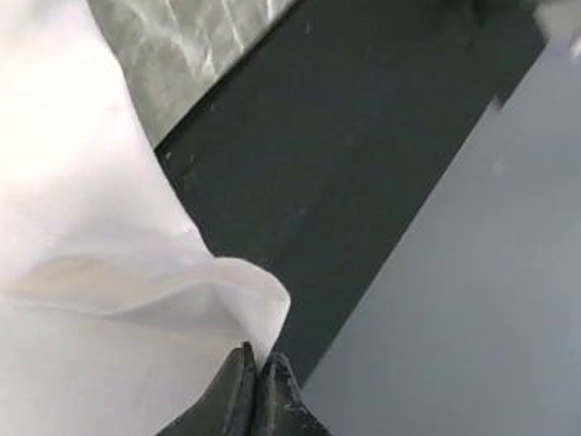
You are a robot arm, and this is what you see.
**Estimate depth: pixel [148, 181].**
9.0 inches.

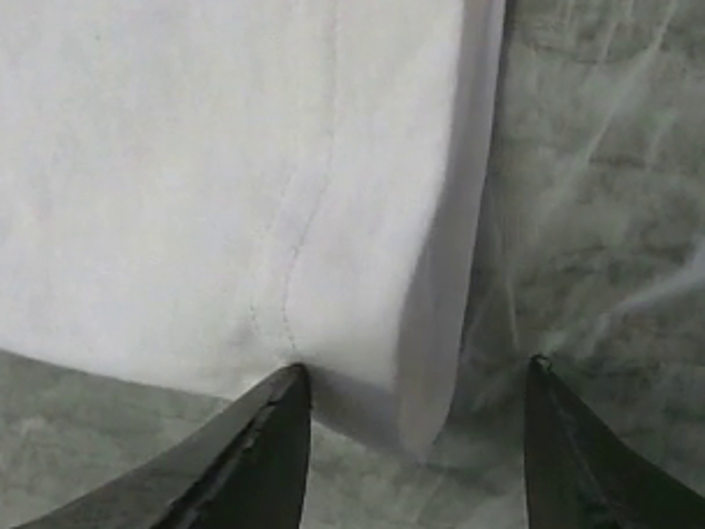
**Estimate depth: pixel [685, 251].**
5.1 inches.

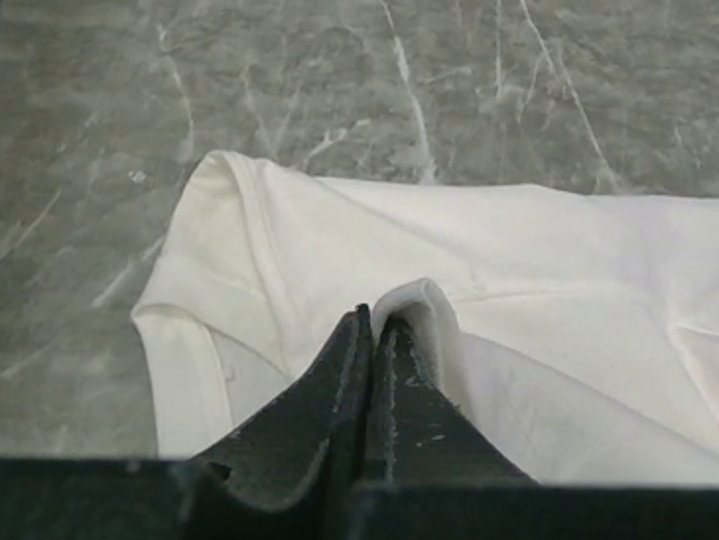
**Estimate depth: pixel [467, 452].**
3.3 inches.

